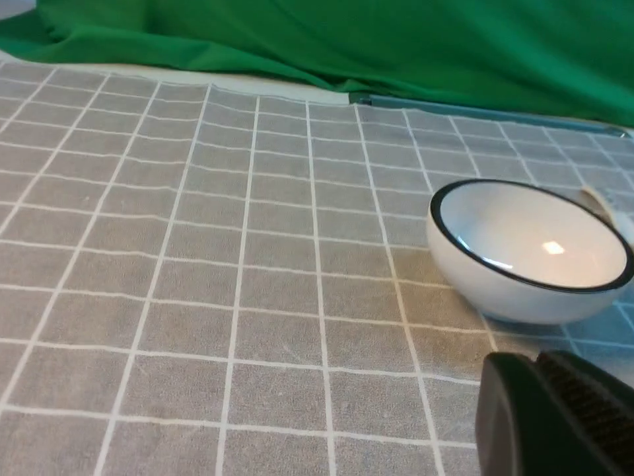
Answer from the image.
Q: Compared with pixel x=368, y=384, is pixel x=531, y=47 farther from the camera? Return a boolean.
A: true
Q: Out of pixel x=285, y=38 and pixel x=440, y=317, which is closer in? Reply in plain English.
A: pixel x=440, y=317
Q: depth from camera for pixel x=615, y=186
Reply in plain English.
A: 0.535 m or so.
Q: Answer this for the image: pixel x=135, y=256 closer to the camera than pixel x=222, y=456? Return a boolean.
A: false
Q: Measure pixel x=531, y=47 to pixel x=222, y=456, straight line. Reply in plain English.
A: ~0.526 m
